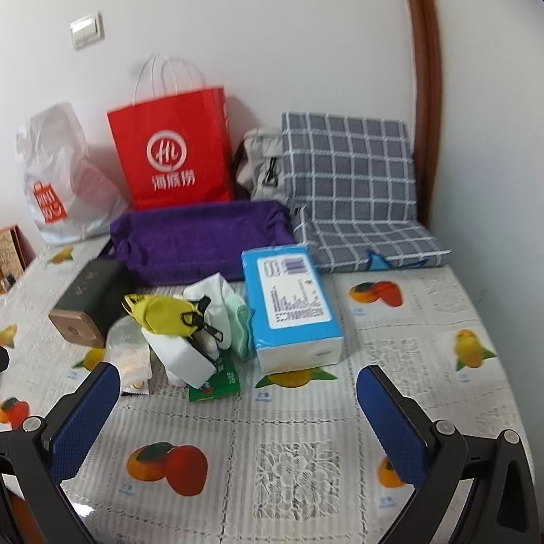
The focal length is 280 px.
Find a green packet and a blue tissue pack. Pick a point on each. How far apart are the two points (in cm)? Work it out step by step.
Green packet: at (223, 383), depth ≈ 28.5 cm
Blue tissue pack: at (296, 332), depth ≈ 26.6 cm
Difference across the image ≈ 9.3 cm
Depth difference = 28.5 − 26.6 = 1.9 cm
Total distance = √(difference across the image² + depth difference²) = √(9.3² + 1.9²) = 9.5 cm
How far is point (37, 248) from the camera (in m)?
0.81
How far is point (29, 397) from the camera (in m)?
0.28
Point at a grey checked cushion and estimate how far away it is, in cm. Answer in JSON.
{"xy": [347, 170], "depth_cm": 45.7}
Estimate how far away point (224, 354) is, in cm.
31.7
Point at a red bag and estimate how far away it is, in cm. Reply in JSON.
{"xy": [173, 142], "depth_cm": 49.4}
